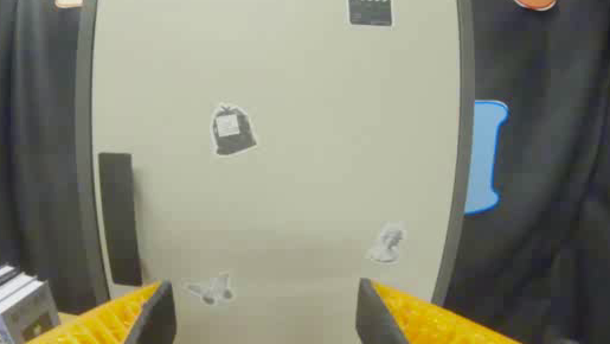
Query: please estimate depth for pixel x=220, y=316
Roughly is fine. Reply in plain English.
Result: Looking through the camera, pixel x=220, y=316 is about 15 inches away.
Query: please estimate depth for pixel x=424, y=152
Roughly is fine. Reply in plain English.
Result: Looking through the camera, pixel x=424, y=152 is about 14 inches away.
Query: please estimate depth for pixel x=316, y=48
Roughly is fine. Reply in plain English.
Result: Looking through the camera, pixel x=316, y=48 is about 13 inches away.
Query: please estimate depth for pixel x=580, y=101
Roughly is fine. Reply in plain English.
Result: Looking through the camera, pixel x=580, y=101 is about 30 inches away.
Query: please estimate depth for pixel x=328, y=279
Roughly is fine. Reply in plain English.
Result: Looking through the camera, pixel x=328, y=279 is about 15 inches away.
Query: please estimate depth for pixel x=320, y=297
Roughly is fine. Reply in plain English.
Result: Looking through the camera, pixel x=320, y=297 is about 15 inches away.
